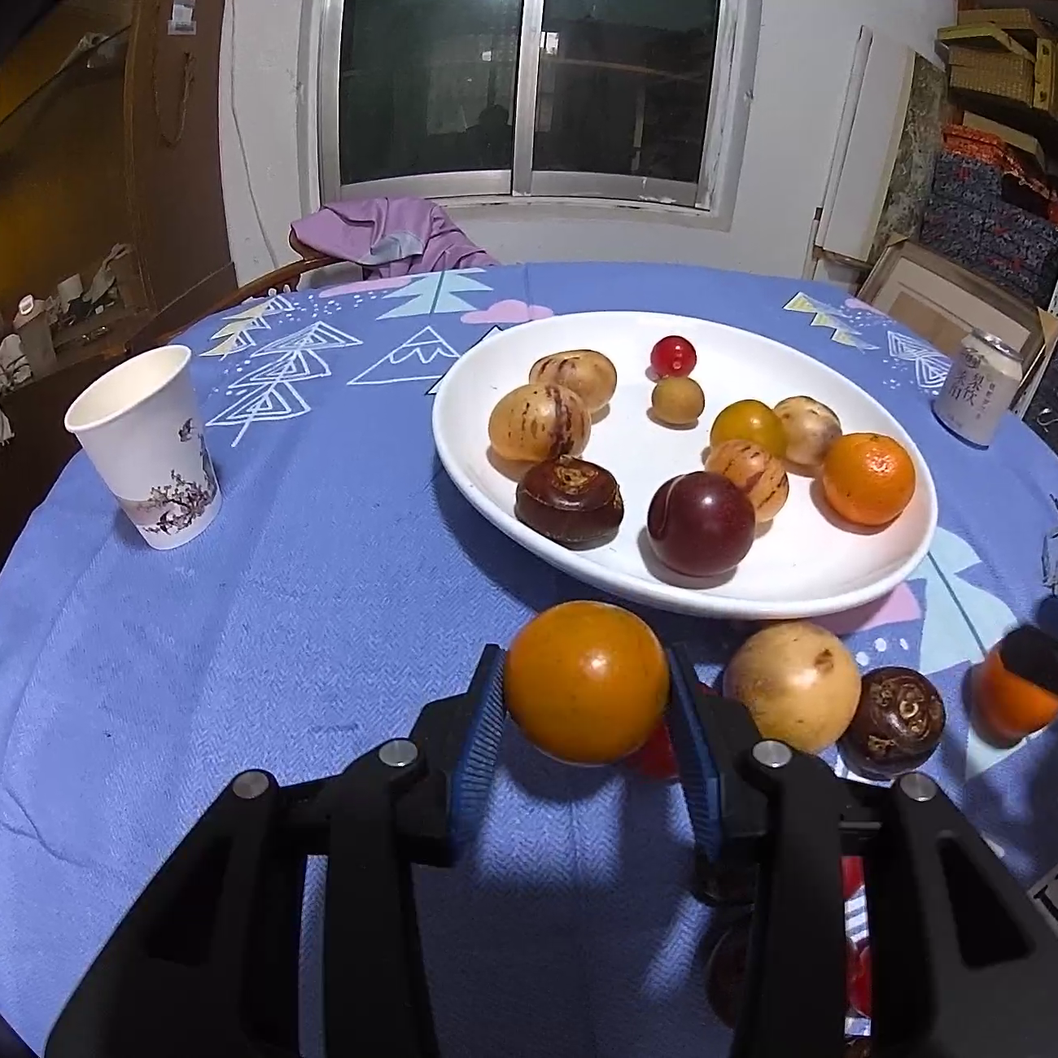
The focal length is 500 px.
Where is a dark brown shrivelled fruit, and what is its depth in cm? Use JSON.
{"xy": [890, 721], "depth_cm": 13.8}
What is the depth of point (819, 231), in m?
1.193
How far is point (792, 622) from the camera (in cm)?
15.1
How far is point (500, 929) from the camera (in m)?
0.106
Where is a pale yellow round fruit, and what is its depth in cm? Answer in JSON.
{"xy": [792, 687], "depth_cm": 13.3}
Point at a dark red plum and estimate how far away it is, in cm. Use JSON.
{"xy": [701, 523], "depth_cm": 16.9}
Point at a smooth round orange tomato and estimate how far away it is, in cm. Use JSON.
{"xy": [587, 684], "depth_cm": 9.8}
